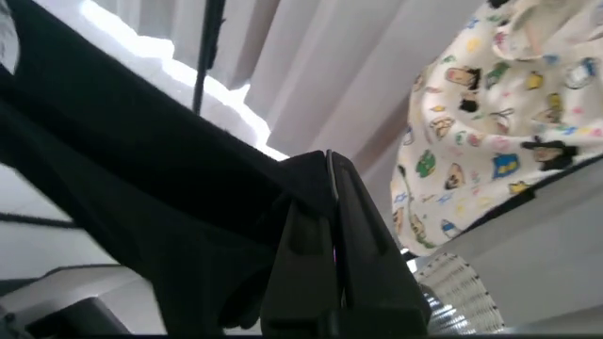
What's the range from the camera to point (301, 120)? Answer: About 121.8 cm from the camera.
